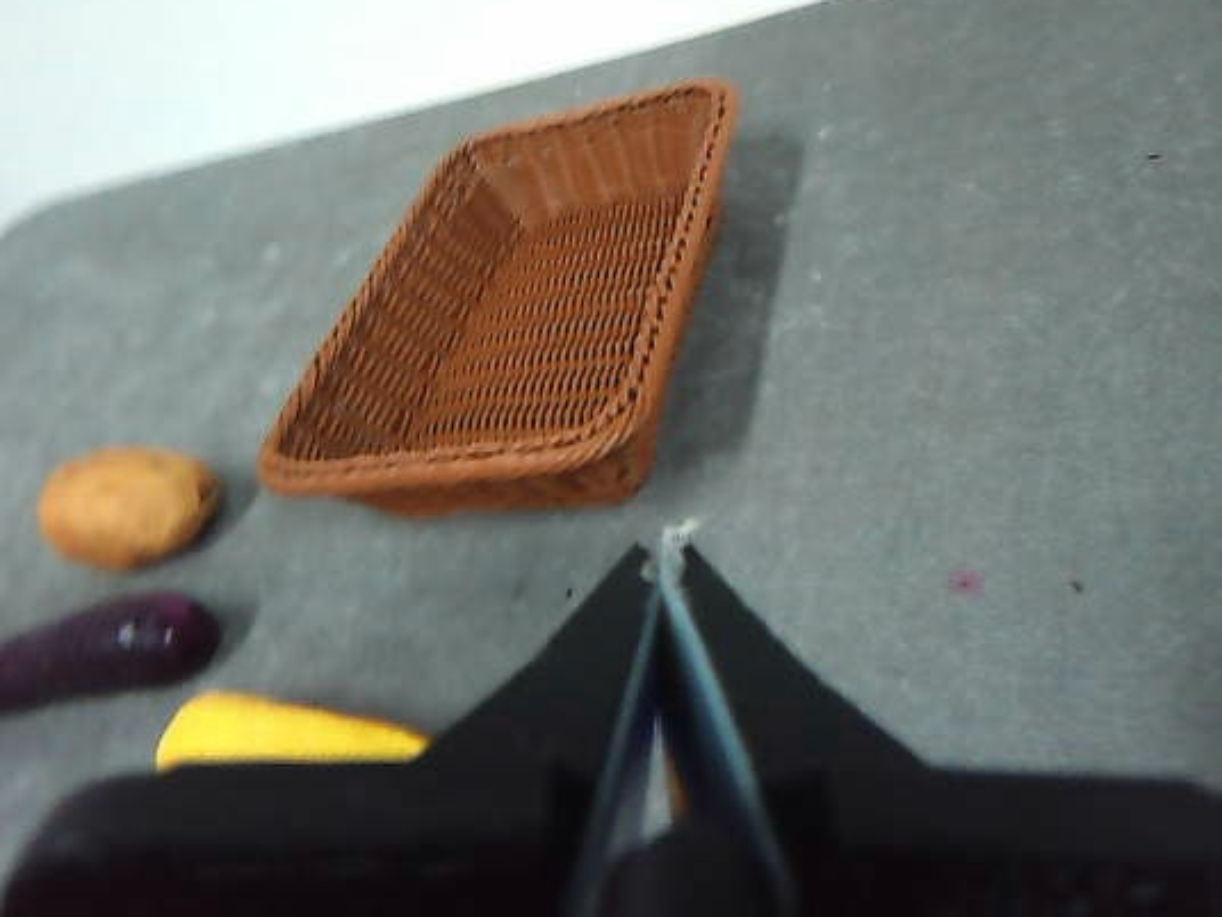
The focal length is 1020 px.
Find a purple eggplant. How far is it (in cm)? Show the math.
Location: (137, 642)
Edge pixels: (64, 620), (78, 694)
Size in the image = sqrt((78 - 64)**2 + (694 - 620)**2) = 75 px
Physical size ~ 3.2 cm
Distance = focal length * physical size / size in the image = 1020 * 3.2 / 75 = 43.5 cm
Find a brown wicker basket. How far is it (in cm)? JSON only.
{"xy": [491, 370], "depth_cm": 54.1}
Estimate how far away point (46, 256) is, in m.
0.88
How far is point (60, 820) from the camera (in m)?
0.05
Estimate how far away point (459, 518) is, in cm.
47.4
